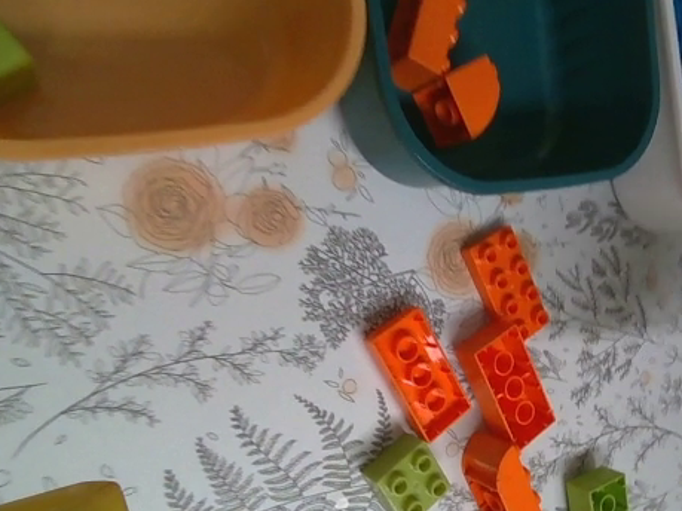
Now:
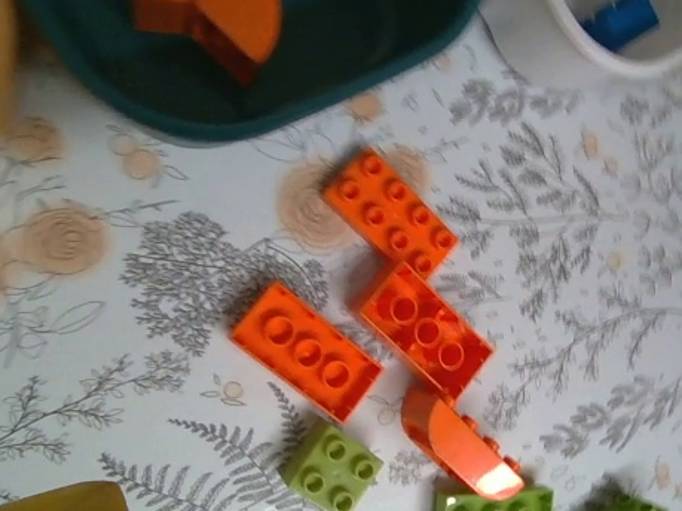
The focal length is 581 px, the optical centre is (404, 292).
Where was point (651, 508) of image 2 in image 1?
out of view
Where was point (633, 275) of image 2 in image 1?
[655, 394]
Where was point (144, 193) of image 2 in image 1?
[339, 202]
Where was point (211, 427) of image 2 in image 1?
[323, 412]
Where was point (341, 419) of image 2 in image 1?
[429, 438]
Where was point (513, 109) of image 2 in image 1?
[608, 232]
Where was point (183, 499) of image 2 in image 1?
[281, 468]
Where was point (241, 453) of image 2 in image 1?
[338, 443]
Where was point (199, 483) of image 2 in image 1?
[298, 458]
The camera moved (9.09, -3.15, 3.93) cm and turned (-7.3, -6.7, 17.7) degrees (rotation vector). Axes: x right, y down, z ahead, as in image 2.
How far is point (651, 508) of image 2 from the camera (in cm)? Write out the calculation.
In image 1: out of view, so can't triangulate
Depth by eye ≈ 31.1 cm
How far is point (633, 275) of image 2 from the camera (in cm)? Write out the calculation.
In image 1: (655, 394)
Lens distortion: small
Corrected for the turn = (655, 394) rotated by (7.3, 6.7, -17.7) degrees = (747, 228)
Shift in x = 747 − 633 = 114 px
Pixels from centre = 747 − 404 = 343 px
Depth = (focal length × move right − pixels from centre × move ahead) / shift = (581 × 9.09 − 343 × 3.93) / 114 = (5281.29 − 1347.99) / 114 = 3933.3 / 114 = 34.5 cm
